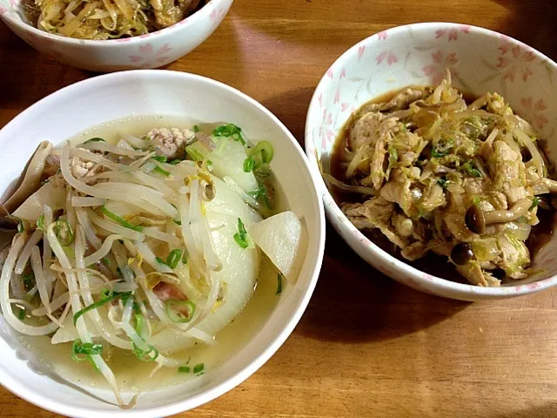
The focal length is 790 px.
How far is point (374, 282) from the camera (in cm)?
48.3
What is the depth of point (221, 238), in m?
0.431
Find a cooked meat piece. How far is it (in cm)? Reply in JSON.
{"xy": [374, 218], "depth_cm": 46.8}
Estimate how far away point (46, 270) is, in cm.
42.3
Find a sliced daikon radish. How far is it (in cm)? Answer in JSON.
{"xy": [282, 242], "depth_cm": 43.8}
